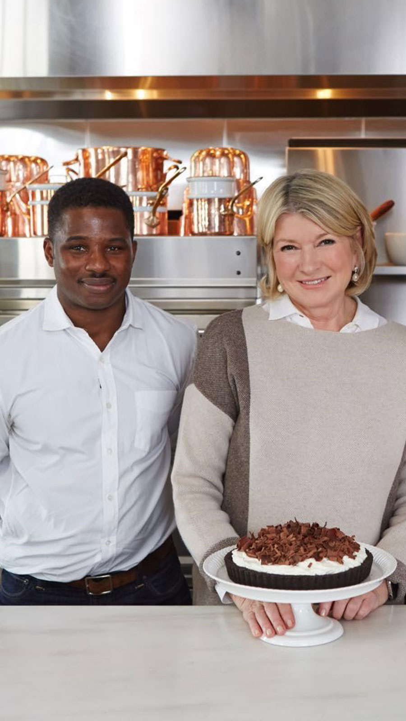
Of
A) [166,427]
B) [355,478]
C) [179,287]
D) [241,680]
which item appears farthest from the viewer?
[179,287]

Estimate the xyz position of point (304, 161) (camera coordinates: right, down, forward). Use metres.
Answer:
(0.32, -0.63, 2.89)

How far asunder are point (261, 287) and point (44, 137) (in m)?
1.72

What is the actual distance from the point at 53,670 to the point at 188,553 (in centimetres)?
162

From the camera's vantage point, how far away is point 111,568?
5.36ft

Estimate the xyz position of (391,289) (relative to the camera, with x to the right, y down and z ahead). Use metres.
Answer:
(0.63, -0.24, 3.01)

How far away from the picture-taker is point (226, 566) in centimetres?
123

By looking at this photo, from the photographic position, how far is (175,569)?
5.71ft

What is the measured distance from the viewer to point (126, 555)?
1.64 metres

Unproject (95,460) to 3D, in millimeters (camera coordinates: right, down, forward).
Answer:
(-191, 177, 1609)

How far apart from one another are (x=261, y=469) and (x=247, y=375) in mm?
156

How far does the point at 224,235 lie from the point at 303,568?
1.65 meters

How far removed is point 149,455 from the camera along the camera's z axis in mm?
1659

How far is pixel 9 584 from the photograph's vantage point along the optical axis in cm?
167

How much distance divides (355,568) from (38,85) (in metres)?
2.01

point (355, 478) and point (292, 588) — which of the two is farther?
point (355, 478)

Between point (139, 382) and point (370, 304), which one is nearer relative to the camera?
point (139, 382)

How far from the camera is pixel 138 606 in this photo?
1.29 m

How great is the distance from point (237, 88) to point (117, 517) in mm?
1574

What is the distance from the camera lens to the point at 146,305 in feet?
5.82

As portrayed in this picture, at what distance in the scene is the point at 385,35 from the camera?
257 centimetres

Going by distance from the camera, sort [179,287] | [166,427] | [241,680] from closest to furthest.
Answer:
[241,680] → [166,427] → [179,287]
